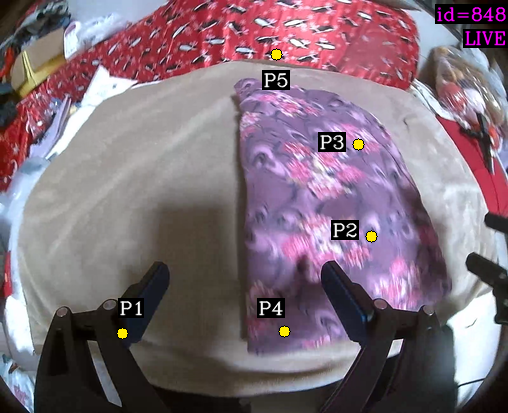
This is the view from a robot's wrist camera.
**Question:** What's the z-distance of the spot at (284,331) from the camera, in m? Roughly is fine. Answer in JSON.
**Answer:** {"estimate_m": 0.12}

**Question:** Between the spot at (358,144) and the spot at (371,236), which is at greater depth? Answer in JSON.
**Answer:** {"estimate": "spot at (358,144)"}

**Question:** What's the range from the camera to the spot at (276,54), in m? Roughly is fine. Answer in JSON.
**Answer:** {"estimate_m": 0.41}

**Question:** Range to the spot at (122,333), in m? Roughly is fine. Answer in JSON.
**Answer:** {"estimate_m": 0.05}

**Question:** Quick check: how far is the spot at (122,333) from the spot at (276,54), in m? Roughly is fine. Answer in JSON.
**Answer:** {"estimate_m": 0.60}

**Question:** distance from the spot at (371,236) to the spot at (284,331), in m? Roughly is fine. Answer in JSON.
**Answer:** {"estimate_m": 0.10}

